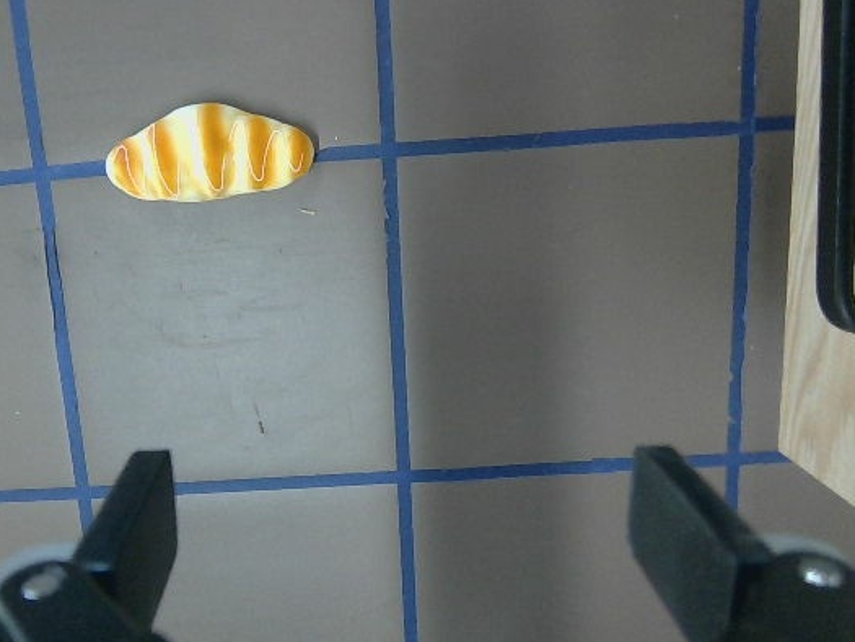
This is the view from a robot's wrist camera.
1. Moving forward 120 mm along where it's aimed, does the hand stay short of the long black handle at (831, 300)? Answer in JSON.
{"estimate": true}
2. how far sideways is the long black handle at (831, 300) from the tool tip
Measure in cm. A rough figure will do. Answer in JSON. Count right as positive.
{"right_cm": 22}
